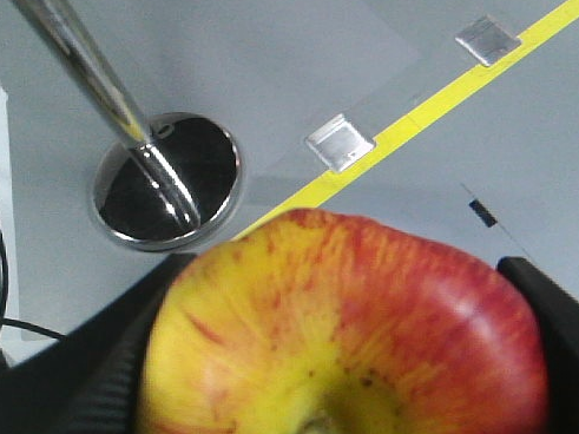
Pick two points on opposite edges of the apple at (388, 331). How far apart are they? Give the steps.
True span ≈ 6.0 cm
Edge pixels: (151, 331), (538, 331)
Span in the image = 538 − 151 = 387 px
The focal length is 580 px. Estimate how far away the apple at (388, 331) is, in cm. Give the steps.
Distance from the camera = focal length × true span / span in the image = 580 × 6.0 / 387 = 9.0 cm
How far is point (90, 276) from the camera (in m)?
1.155
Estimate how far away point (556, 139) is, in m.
1.254
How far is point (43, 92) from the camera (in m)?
1.390
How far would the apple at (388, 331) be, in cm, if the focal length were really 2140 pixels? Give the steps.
Distance from the camera = focal length × true span / span in the image = 2140 × 6.0 / 387 = 33.2 cm
